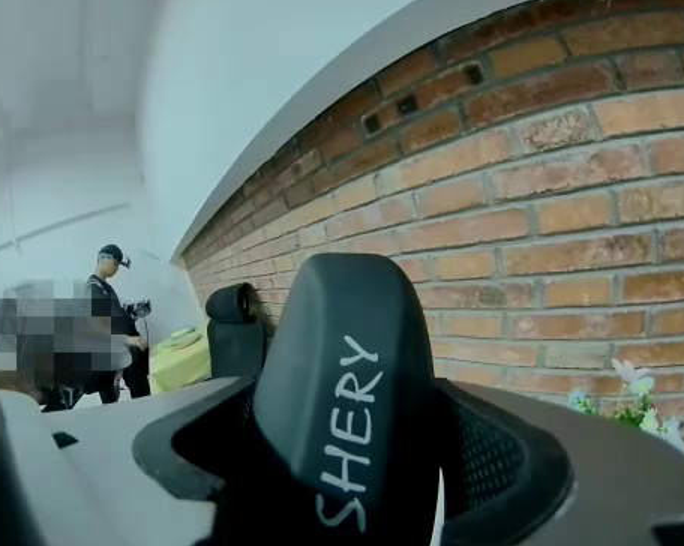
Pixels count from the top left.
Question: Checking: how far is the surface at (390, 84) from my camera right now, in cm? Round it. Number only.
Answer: 33

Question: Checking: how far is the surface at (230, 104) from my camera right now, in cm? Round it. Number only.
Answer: 42

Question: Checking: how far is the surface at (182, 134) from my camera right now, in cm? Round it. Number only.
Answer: 68

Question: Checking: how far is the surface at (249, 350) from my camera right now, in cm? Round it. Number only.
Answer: 87

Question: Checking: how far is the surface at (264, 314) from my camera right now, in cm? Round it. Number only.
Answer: 97

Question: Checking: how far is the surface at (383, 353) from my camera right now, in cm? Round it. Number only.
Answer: 8

